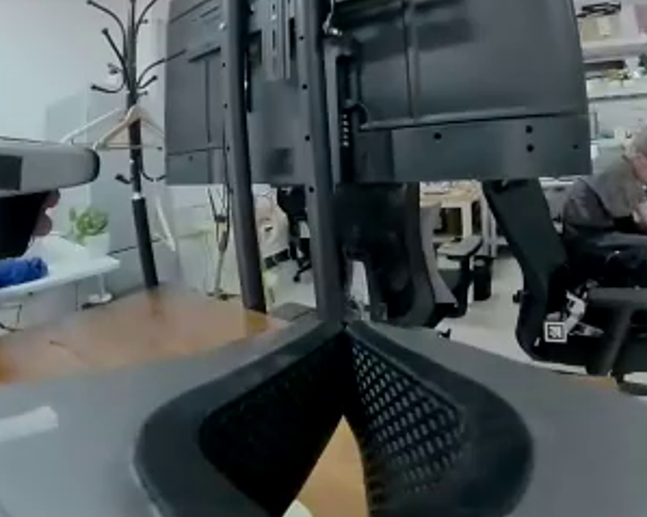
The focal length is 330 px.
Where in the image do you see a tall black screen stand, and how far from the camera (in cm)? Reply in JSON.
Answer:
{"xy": [319, 126], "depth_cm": 51.3}

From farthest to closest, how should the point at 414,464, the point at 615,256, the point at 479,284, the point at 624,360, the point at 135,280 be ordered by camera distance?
1. the point at 479,284
2. the point at 135,280
3. the point at 615,256
4. the point at 624,360
5. the point at 414,464

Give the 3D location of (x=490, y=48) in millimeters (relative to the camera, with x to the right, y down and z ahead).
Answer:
(274, -333, 416)

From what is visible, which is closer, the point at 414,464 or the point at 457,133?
the point at 414,464

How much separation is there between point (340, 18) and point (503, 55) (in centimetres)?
33.5

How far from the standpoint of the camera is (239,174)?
647 millimetres

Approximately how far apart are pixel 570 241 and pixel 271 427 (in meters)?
1.55

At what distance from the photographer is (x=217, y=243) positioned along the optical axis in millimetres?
2249

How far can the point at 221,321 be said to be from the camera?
0.68 m

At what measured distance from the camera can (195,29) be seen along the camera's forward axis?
0.68 meters

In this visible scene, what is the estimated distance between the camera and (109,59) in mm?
1806

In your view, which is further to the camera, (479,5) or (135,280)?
(135,280)

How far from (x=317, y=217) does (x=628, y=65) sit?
10.913ft

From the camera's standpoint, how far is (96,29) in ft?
5.54

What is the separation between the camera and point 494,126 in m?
0.44

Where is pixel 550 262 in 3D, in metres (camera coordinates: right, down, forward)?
(0.770, 0.049, 0.983)

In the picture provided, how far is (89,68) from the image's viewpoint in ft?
5.67

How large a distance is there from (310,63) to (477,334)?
1708 mm
